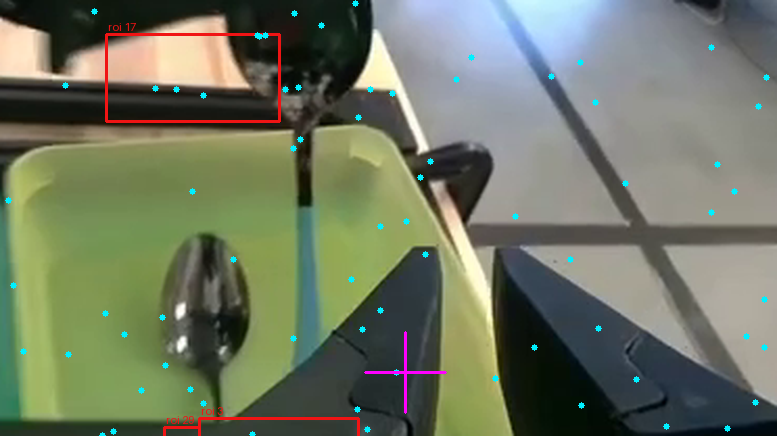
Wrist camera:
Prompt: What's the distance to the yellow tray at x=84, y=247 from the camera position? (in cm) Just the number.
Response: 34.8

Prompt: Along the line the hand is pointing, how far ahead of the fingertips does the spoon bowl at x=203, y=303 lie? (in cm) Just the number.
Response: 18.3

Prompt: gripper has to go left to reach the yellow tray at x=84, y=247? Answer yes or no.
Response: Yes.

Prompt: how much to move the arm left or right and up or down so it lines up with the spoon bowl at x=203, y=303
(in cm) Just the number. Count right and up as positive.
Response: [-11.2, -11.8]

